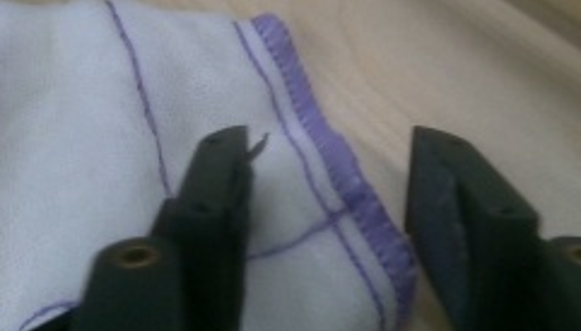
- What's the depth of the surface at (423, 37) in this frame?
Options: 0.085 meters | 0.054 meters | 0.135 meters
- 0.135 meters
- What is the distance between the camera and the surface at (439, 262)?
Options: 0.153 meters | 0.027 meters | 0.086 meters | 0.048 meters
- 0.086 meters
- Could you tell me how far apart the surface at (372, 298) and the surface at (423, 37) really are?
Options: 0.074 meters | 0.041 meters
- 0.074 meters
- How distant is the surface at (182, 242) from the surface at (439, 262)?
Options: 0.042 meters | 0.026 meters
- 0.042 meters
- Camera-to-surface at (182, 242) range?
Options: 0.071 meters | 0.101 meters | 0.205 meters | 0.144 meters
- 0.071 meters
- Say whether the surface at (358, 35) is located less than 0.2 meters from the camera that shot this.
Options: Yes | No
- Yes
